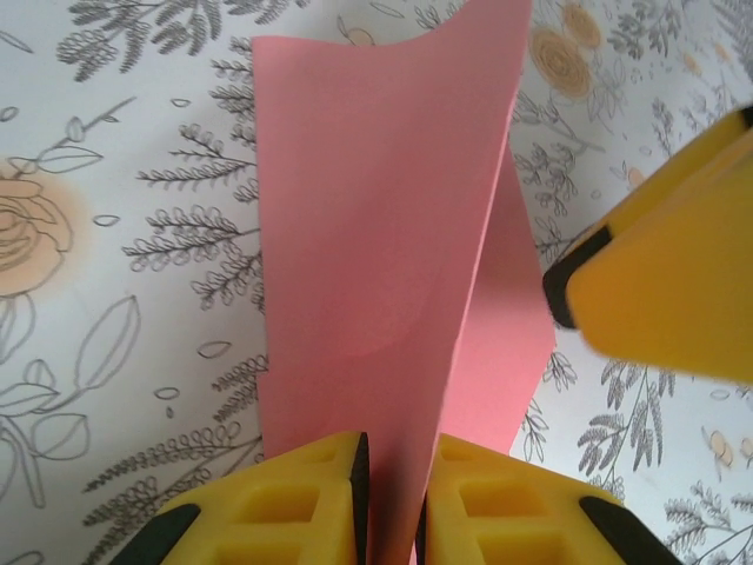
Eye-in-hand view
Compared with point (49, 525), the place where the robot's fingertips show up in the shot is higher.
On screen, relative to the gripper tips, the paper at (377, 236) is higher.
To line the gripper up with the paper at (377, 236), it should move 0.3 centimeters to the left and 2.9 centimeters up.
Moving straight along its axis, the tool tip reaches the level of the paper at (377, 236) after 4.9 centimeters.
